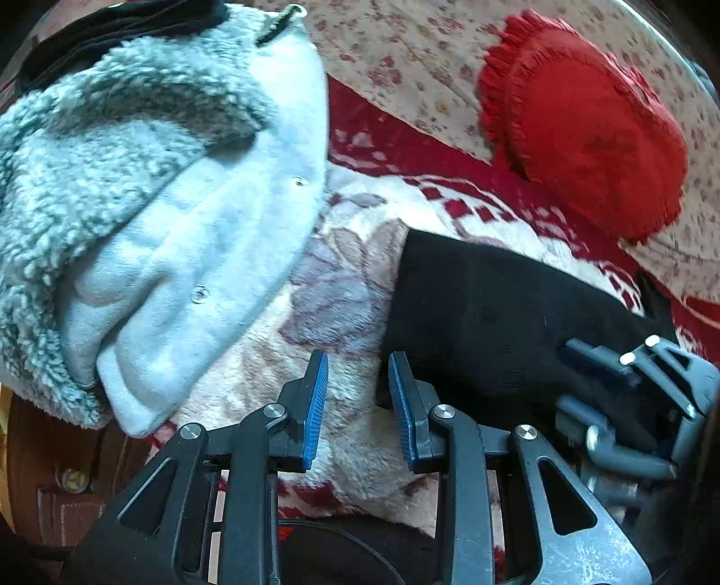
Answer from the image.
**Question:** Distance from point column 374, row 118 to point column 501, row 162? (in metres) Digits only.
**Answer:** 0.218

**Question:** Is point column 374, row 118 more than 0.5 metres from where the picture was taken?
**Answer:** No.

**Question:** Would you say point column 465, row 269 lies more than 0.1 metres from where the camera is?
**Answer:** Yes.

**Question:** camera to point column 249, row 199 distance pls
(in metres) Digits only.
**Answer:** 0.195

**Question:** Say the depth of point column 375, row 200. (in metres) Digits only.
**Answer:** 0.248

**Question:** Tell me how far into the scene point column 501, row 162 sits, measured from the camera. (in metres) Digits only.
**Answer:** 0.366

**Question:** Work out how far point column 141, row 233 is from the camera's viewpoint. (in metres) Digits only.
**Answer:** 0.121

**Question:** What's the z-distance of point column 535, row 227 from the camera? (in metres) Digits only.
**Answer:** 0.252

